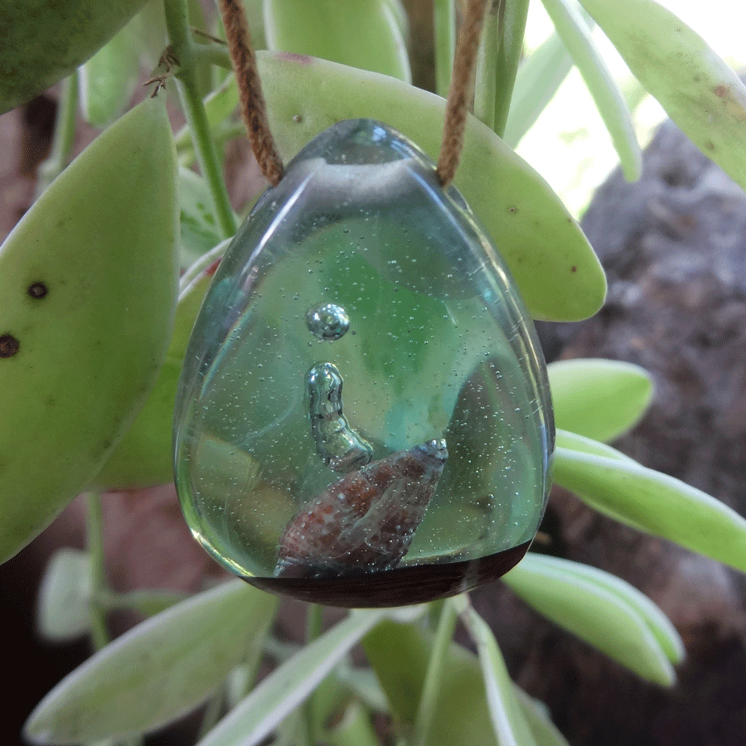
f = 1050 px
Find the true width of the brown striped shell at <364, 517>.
8 millimeters.
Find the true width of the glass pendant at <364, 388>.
30 millimeters.
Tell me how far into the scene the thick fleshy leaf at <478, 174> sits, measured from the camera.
93 millimeters.
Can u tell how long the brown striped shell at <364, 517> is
17 millimeters.
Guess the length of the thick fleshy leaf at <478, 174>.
37 millimeters.
